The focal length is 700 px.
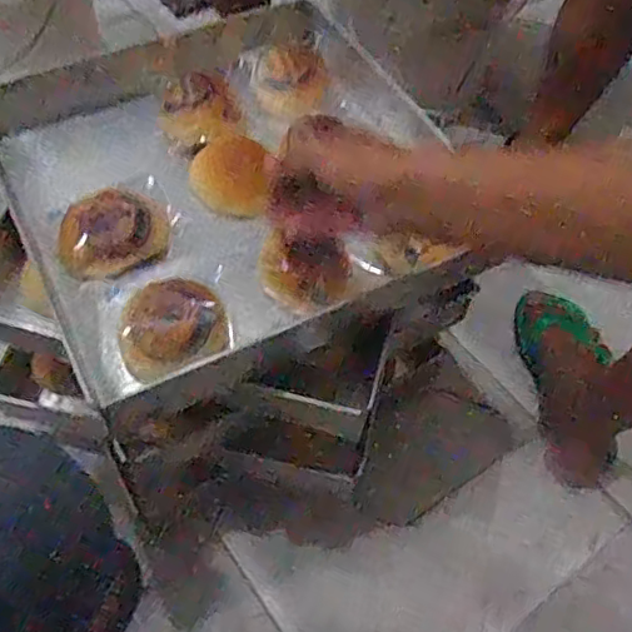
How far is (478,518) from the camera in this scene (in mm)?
822

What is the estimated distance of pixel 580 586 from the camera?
780 mm

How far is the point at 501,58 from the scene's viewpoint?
75.2 cm

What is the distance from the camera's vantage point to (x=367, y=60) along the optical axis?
0.762 m

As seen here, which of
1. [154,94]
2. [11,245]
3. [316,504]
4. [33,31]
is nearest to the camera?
[11,245]

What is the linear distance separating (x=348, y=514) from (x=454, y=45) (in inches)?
21.28

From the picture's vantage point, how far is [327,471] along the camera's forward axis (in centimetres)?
81.5

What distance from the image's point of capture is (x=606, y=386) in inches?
33.22

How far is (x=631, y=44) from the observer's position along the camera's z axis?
2.151 ft

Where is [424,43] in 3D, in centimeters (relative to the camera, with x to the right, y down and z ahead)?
(12.6, -31.6, 79.8)

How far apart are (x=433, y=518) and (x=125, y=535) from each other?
34.4 cm

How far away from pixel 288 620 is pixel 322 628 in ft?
0.121

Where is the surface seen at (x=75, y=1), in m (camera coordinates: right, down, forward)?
(-0.339, -0.443, 0.971)

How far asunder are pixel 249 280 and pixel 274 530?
30.2cm

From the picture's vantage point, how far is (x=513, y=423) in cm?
86.0

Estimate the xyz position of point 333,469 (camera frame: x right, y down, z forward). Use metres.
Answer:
(0.020, 0.178, 0.816)

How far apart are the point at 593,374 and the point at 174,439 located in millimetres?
503

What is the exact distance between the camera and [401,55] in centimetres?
82.7

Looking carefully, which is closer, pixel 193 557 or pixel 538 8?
pixel 538 8

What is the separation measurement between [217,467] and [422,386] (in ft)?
0.880

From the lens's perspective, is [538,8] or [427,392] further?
[427,392]

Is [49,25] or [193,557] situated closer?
[193,557]

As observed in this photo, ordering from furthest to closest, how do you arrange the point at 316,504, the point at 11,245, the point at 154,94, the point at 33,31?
the point at 33,31 → the point at 316,504 → the point at 154,94 → the point at 11,245
